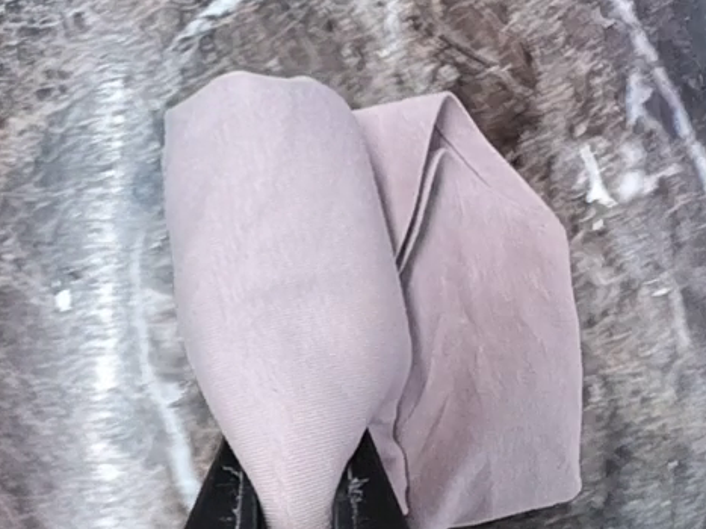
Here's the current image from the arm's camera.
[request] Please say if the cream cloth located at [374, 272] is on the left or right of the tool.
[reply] Measured against the claw, the cream cloth located at [374, 272] lies right.
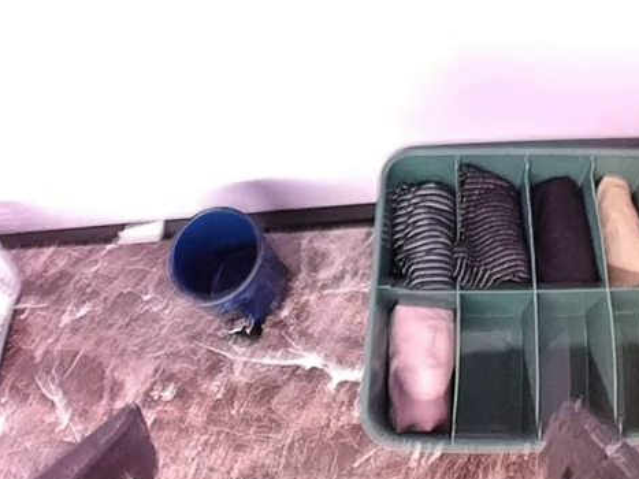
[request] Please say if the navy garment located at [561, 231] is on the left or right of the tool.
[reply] Measured against the claw, the navy garment located at [561, 231] lies right.
